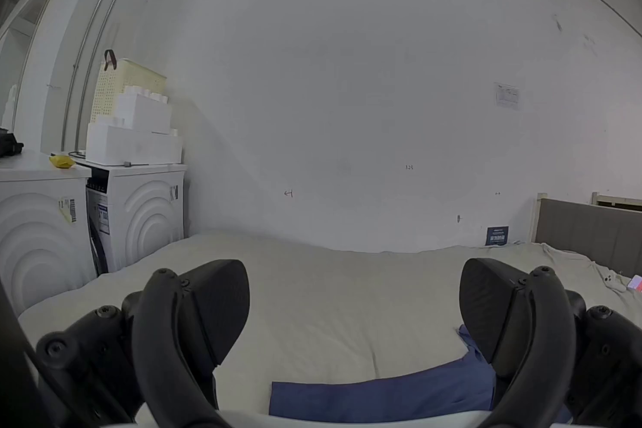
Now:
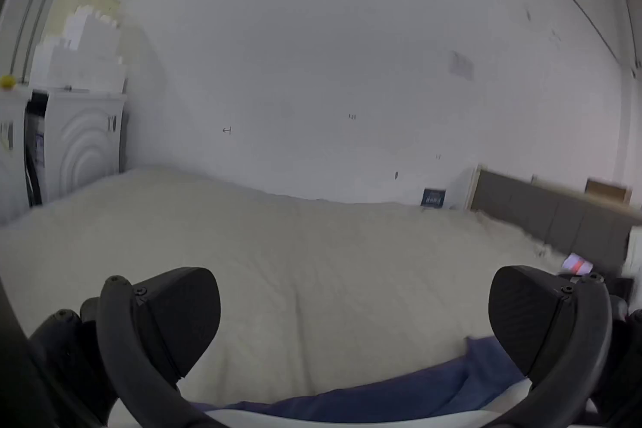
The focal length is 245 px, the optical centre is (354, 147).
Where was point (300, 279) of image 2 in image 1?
[375, 337]
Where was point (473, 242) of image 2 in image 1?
hidden
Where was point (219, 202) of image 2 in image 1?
[288, 265]
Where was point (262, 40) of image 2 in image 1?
[311, 104]
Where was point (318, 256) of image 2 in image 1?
[390, 312]
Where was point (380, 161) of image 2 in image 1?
[440, 207]
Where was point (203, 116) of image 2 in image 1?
[264, 181]
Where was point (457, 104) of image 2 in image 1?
[509, 137]
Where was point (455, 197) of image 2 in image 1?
[519, 232]
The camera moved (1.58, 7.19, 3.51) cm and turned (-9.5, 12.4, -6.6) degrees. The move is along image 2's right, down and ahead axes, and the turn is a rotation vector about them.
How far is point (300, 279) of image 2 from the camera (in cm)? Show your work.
Match in image 1: (375, 337)
Lens distortion: too large to triangulate
Estimated depth ≈ 54.1 cm
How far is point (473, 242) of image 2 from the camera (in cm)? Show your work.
Match in image 1: hidden, so can't triangulate
Estimated depth ≈ 95.8 cm
